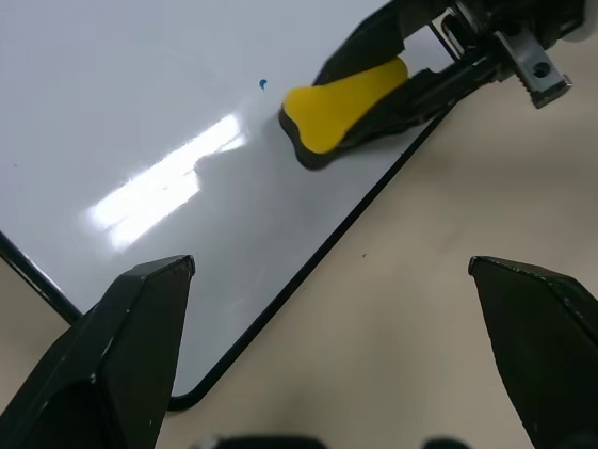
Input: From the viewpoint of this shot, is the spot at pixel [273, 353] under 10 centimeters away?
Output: no
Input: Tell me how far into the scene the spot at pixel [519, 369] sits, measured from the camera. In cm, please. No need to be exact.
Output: The camera is 8 centimeters from the spot at pixel [519, 369].
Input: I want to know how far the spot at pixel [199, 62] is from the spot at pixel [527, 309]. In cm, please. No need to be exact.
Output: That's roughly 17 centimeters.
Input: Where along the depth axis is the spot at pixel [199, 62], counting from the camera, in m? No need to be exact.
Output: Maybe 0.20 meters.
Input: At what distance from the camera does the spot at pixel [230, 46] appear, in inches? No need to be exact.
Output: About 8 inches.
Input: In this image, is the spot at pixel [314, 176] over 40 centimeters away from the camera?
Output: no
